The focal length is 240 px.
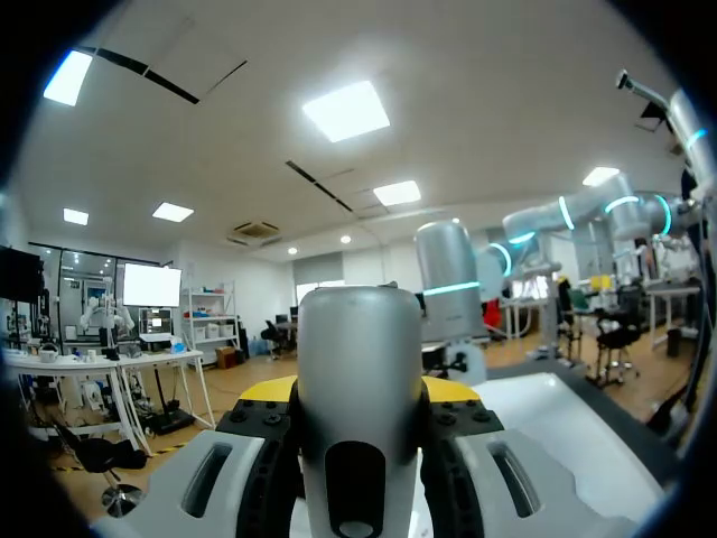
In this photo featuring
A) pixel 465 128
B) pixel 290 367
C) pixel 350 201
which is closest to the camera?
pixel 465 128

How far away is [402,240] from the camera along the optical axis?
5077 millimetres

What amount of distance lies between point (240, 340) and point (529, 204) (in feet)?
21.315

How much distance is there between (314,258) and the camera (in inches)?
227.36

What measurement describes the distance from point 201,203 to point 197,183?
0.564 meters

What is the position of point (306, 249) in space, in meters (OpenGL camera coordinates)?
(-1.327, 0.643, -5.345)

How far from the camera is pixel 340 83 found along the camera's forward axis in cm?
135.8

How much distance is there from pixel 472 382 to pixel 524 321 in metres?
4.860

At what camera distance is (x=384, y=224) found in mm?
4428

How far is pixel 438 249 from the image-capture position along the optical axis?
1.201 feet

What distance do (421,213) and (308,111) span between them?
2855 millimetres

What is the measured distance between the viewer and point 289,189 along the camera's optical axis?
9.543 ft

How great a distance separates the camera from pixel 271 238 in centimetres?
463.2

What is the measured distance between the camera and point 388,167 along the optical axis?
2.668m

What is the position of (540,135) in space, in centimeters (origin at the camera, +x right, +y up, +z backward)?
(198.8, 160.4, -174.9)

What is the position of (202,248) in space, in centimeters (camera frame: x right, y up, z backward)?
(-342.1, 61.5, -415.9)

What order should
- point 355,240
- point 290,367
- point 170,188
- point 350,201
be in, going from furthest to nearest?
point 355,240
point 290,367
point 350,201
point 170,188

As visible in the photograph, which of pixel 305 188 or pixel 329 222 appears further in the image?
pixel 329 222

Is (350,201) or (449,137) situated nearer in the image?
(449,137)

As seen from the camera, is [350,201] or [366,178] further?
[350,201]

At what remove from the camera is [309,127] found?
71.78 inches

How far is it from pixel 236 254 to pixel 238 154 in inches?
135.90

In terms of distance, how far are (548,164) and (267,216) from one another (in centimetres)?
442.9
